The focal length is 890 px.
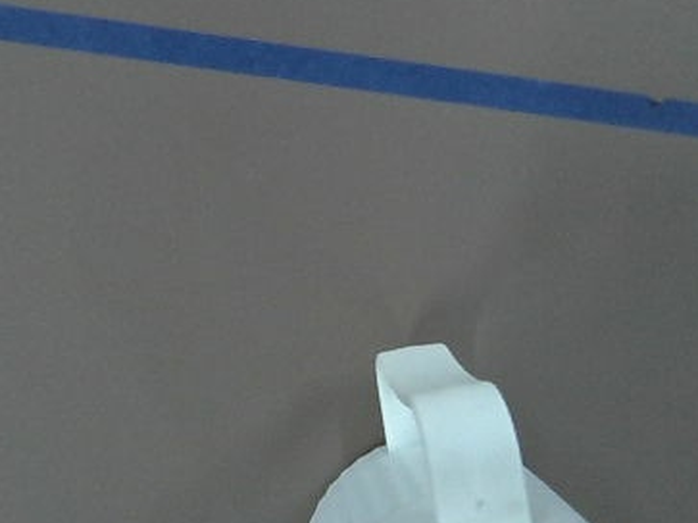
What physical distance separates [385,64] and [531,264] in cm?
7.1

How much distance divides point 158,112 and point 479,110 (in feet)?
0.30

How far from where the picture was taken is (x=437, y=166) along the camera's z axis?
0.26 metres

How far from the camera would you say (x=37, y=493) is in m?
0.25

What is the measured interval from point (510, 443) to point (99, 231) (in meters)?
0.13

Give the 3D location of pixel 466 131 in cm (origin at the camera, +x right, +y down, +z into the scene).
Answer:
(3.3, -3.7, 25.6)

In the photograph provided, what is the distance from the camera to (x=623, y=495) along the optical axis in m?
0.27

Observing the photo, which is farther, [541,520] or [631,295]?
[631,295]

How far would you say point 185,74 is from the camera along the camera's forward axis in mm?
248

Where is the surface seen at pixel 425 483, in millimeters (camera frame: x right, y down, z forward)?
(16, 46, 189)

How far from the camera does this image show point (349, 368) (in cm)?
25.8

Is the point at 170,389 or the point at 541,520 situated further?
the point at 170,389

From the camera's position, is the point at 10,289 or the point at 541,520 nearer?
the point at 541,520

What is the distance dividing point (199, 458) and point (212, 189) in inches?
3.04

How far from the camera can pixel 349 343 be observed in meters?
0.26

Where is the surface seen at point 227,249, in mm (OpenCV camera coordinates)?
(-34, -4, 252)

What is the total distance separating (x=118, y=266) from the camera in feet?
0.82

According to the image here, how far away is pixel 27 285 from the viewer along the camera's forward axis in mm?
247

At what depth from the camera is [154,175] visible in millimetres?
249

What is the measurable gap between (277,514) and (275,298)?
0.204ft

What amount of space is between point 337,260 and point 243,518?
0.08m
